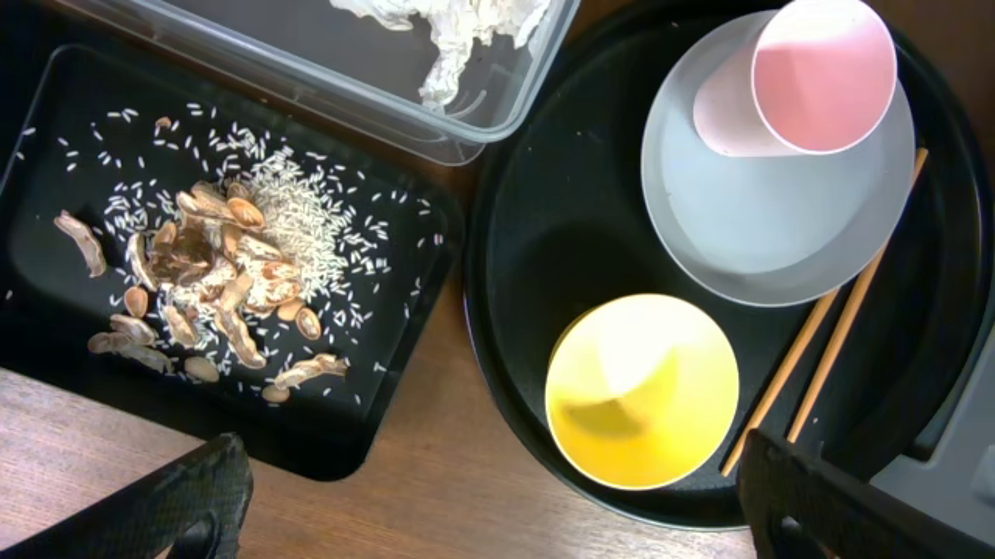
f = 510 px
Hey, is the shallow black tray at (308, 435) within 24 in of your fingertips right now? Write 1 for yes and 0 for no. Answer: 1
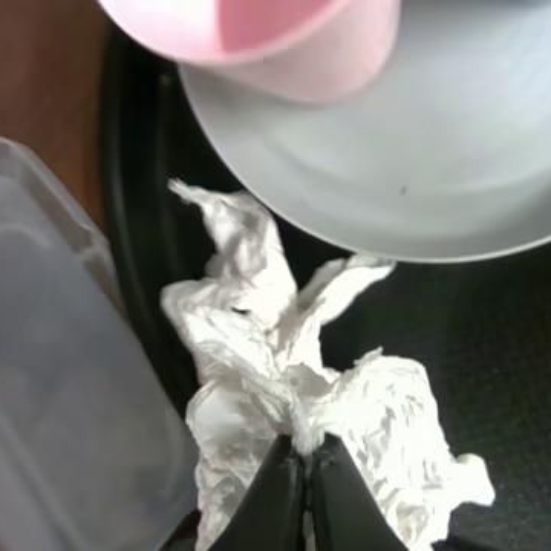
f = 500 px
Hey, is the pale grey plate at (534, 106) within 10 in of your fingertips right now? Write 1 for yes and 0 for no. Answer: 1
